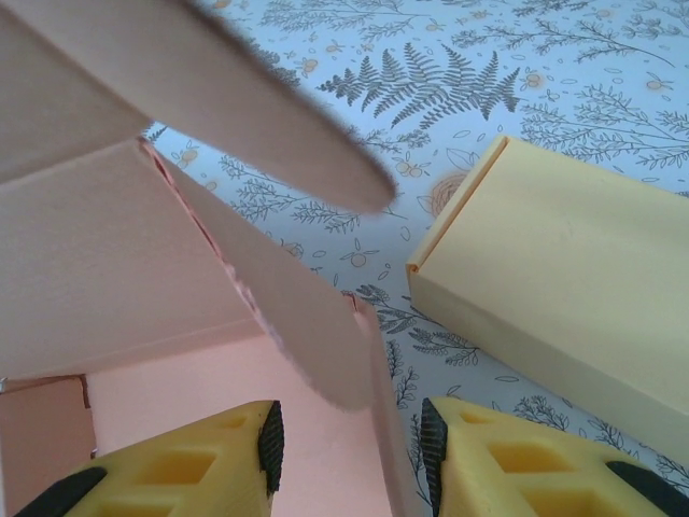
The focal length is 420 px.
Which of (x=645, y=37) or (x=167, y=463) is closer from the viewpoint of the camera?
(x=167, y=463)

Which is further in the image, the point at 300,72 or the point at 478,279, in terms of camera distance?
the point at 300,72

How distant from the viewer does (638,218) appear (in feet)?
0.65

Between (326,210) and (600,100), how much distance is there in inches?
8.11

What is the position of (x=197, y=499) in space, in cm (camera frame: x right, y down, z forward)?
(-2.0, 3.2, 5.6)

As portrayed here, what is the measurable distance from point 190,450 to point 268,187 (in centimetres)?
24.8

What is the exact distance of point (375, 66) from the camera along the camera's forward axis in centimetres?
35.0

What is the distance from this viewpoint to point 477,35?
1.144ft

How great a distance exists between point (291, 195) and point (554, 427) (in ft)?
0.69

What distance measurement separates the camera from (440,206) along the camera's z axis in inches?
10.60

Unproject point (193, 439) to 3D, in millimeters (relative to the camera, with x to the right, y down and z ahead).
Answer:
(-26, 31, 71)

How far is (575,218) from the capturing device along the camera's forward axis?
0.666 feet

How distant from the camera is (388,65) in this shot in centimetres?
34.8

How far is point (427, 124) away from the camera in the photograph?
0.31 meters

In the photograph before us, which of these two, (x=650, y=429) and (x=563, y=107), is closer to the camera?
(x=650, y=429)

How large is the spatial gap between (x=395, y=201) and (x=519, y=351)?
0.12m

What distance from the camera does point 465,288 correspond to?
0.639 feet

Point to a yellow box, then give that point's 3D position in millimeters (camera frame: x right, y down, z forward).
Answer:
(560, 269), at (97, 5, 191)
